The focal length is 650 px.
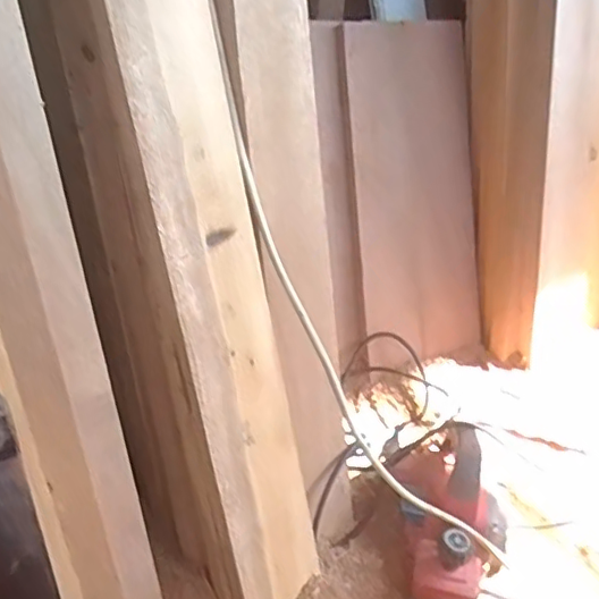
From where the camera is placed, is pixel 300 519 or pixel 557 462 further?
pixel 557 462

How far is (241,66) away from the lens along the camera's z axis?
67.4cm

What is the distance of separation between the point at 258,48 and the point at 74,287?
324mm

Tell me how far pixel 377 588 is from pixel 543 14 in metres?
0.830

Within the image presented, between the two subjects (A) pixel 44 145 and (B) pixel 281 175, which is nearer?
(A) pixel 44 145

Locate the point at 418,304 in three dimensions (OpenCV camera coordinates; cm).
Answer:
(20.4, 0.9, 113.3)

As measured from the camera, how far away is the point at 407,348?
111.4 centimetres

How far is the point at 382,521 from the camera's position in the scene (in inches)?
34.56

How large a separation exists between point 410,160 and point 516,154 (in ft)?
0.557

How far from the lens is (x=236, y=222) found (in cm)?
66.6

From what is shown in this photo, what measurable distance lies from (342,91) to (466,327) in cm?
45.9

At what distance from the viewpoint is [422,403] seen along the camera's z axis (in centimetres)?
108.1

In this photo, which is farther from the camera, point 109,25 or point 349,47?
point 349,47

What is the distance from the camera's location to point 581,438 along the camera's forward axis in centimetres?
103.3

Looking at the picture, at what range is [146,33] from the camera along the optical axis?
1.895 ft

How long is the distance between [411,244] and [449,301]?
12.6 cm

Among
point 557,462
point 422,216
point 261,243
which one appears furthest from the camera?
point 422,216

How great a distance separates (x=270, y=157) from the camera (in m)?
0.699

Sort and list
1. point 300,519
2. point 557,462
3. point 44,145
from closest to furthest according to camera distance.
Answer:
point 44,145, point 300,519, point 557,462

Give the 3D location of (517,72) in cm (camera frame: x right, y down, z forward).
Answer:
(34.0, -35.4, 103.0)

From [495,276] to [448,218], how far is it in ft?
0.420

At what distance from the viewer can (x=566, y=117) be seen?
3.250 ft

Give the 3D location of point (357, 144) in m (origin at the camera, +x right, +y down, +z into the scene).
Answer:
(0.094, -0.250, 1.063)
